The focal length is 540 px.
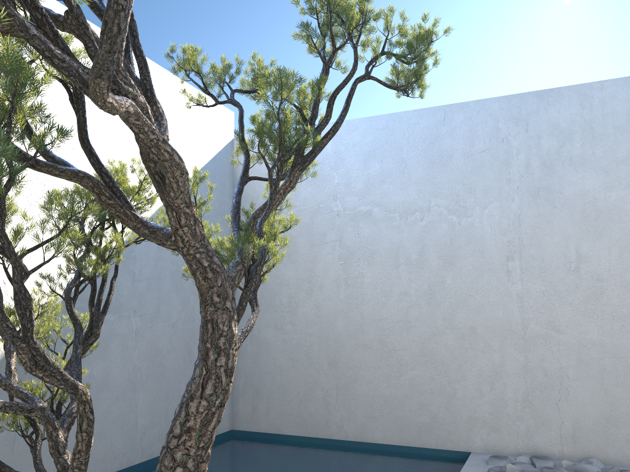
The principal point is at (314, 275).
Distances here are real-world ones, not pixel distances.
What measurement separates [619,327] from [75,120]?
3922 millimetres

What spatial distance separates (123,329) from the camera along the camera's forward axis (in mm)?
3793

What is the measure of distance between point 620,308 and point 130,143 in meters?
3.68

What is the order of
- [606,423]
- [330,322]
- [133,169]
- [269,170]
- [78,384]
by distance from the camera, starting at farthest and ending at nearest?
[330,322] > [606,423] > [133,169] > [269,170] > [78,384]

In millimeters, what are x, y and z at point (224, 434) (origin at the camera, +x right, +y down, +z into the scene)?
(-817, 1437, 4901)

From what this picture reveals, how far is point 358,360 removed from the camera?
15.0 ft

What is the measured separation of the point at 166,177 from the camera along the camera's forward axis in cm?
162

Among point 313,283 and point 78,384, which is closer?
point 78,384

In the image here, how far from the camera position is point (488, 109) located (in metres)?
4.28

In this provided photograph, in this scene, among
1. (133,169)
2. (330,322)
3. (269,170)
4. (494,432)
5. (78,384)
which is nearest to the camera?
(78,384)

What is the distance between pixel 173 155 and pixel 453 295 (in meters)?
3.16

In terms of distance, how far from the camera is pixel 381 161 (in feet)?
15.1

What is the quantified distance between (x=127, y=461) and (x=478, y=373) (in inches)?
104

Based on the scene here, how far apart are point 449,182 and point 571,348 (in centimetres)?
155

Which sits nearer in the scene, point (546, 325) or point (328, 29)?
point (328, 29)

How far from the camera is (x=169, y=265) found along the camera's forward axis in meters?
4.28

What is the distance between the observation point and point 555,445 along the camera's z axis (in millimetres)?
3938

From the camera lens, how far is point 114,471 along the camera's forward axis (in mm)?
3677

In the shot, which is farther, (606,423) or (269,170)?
(606,423)

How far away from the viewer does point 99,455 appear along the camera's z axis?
3557 mm

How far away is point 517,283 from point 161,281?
2712 millimetres

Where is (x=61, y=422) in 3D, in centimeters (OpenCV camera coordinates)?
(-92, 54, 198)

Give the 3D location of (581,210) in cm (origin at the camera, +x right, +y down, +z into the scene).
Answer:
(194, -47, 397)
